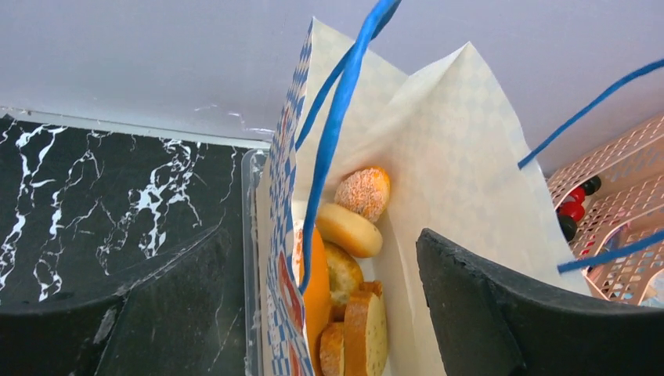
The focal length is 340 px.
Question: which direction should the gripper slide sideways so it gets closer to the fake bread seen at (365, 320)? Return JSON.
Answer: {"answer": "right"}

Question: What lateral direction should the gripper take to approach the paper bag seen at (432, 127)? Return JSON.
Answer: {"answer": "right"}

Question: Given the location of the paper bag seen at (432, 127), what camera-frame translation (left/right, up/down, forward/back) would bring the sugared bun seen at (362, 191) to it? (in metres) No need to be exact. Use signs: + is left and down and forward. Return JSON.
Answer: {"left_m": -0.06, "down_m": -0.06, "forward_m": -0.07}

